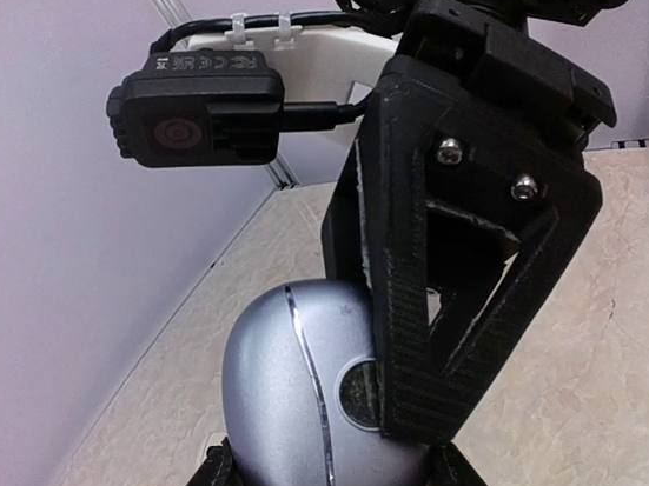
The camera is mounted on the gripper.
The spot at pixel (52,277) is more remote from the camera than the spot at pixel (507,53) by 44 cm.
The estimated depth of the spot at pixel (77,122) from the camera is 56 cm.
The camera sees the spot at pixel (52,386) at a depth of 51 cm.
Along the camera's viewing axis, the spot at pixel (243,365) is 8 cm out.
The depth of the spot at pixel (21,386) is 47 cm.
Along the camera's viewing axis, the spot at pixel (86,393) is 55 cm out.
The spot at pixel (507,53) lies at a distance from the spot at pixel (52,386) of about 68 cm.
